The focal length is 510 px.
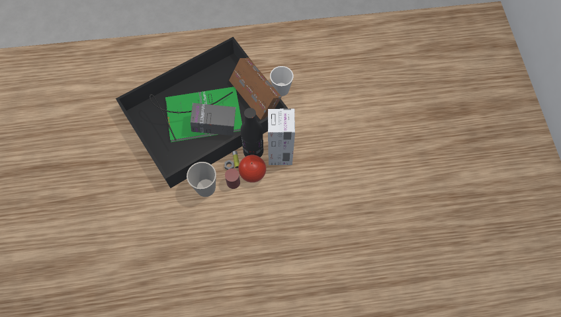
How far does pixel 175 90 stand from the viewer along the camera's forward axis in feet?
5.150

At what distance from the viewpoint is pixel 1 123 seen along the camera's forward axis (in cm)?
151.9

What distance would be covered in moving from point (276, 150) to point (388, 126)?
37.8cm

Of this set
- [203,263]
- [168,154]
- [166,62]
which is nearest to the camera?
[203,263]

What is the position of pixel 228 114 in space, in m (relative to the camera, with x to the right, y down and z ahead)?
(-0.147, -0.125, 1.439)

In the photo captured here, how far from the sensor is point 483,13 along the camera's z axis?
1708mm

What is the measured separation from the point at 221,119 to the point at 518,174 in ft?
2.865

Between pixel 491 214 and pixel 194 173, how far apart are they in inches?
32.92

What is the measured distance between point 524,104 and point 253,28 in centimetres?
89.0

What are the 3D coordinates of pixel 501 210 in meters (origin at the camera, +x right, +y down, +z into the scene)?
(0.624, 0.146, 1.431)

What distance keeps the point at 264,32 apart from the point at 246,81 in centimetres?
24.6

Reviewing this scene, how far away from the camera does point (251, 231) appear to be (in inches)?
55.01

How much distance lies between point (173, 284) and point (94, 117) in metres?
0.567

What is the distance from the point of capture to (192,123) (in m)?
1.423

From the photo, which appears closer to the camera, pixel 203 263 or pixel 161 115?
pixel 203 263

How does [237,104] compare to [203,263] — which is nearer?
[203,263]

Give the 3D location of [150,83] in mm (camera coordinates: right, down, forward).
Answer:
(-384, -222, 1500)

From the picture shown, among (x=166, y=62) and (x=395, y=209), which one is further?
(x=166, y=62)

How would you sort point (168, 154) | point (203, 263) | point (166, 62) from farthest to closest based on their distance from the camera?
point (166, 62)
point (168, 154)
point (203, 263)

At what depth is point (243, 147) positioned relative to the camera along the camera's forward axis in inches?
56.82

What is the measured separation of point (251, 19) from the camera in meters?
2.746

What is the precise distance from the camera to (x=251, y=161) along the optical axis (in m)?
1.403

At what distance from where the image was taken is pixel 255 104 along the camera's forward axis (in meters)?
1.499
